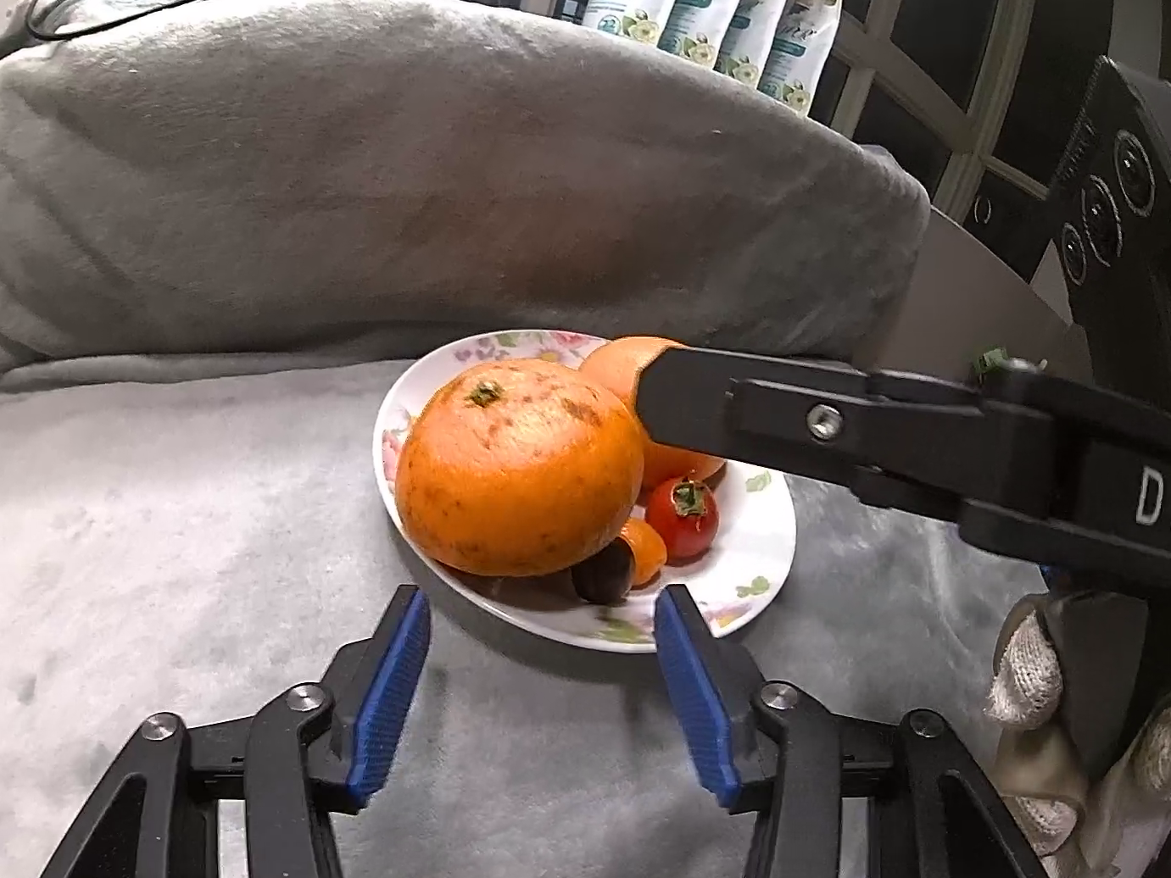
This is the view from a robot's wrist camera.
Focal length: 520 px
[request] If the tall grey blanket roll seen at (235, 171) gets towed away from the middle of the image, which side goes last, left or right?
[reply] Right
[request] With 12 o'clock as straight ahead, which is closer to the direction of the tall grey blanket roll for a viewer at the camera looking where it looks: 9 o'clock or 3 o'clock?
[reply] 9 o'clock
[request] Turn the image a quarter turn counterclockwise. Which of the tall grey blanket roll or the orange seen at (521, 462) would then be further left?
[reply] The tall grey blanket roll
